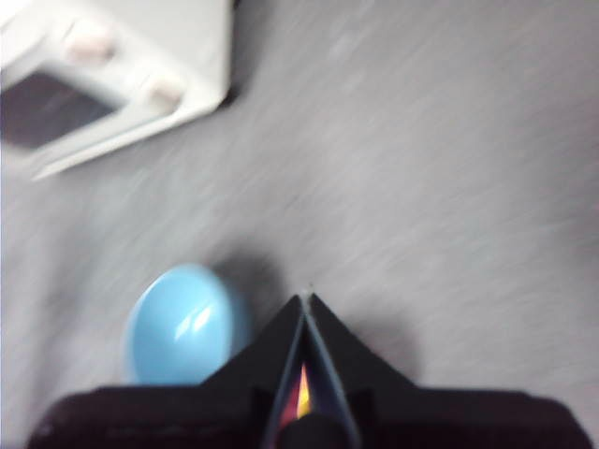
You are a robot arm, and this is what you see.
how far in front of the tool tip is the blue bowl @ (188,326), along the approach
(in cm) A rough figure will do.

24 cm

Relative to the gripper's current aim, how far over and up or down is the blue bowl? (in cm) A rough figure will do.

left 12 cm and down 18 cm

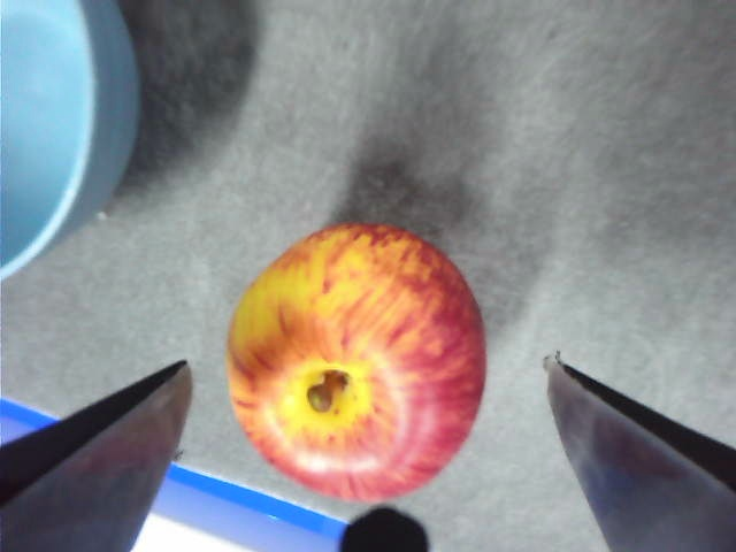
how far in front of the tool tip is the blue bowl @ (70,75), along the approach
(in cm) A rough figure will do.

8 cm

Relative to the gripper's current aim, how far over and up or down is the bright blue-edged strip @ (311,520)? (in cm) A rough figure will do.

left 3 cm and down 10 cm

